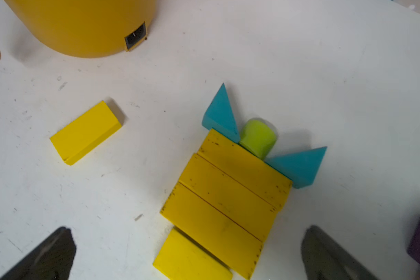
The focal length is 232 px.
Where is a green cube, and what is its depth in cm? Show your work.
Position in the image: (256, 138)
Endpoints: (248, 150), (267, 123)
Size in pixels = √((267 − 248)² + (150 − 123)²) = 33 px
Real size ≈ 3.3 cm
Depth = focal length × real size / size in pixels = 232 × 3.3 / 33 = 23.2 cm
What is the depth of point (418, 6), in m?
0.358
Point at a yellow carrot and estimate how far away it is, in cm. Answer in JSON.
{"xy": [227, 188], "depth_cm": 21.5}
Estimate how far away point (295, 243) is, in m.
0.213
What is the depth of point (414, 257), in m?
0.212
